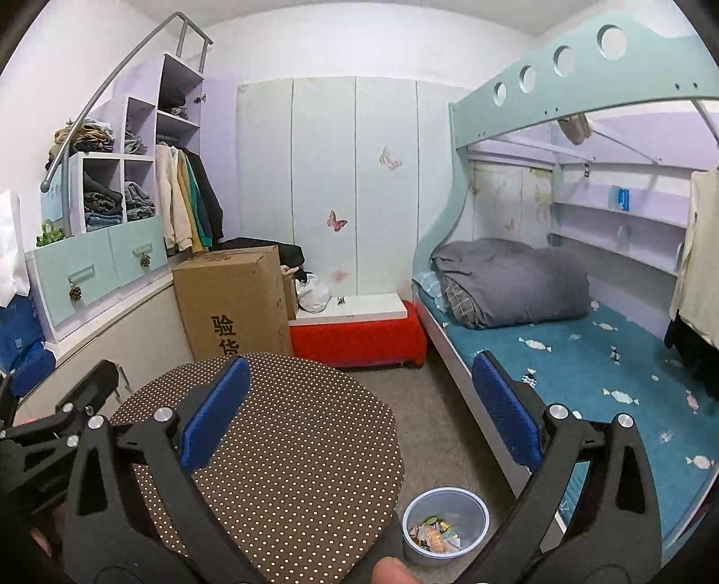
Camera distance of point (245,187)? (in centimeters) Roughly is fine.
160 centimeters
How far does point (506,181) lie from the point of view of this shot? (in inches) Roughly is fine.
67 inches
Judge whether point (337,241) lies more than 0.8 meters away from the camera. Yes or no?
Yes
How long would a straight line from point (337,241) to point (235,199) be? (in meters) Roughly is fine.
0.72 meters
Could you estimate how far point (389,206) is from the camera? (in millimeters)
1722 millimeters
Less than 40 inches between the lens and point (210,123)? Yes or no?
No
